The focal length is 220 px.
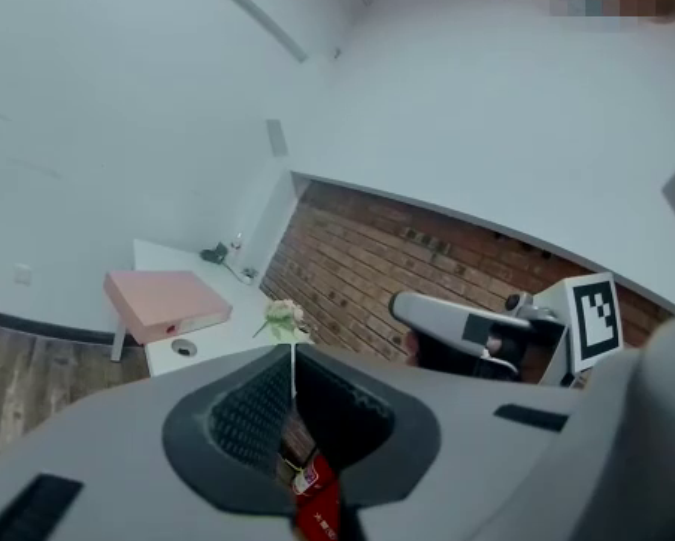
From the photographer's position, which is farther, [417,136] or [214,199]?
[214,199]

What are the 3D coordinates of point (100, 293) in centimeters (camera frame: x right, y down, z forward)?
(-121.2, 17.2, 79.8)

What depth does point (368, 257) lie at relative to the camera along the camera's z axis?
1.07 m

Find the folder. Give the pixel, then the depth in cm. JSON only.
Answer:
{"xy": [166, 301], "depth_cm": 49.5}

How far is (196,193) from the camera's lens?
39.40 inches

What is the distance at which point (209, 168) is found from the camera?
994 mm

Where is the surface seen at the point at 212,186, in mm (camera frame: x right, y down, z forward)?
(-674, -457, 1052)

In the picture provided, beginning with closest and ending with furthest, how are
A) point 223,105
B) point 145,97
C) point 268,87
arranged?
1. point 145,97
2. point 223,105
3. point 268,87

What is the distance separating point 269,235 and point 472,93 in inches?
50.50

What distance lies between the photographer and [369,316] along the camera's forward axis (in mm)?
1024

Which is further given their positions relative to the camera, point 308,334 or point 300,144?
point 300,144

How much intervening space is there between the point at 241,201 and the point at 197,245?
376mm

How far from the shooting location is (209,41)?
0.66 meters

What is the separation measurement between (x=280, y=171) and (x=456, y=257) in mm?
1017

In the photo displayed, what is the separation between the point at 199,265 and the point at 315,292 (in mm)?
606

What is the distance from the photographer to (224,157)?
1.03 meters

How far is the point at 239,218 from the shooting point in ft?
4.15

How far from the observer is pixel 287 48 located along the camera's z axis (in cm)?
96.7
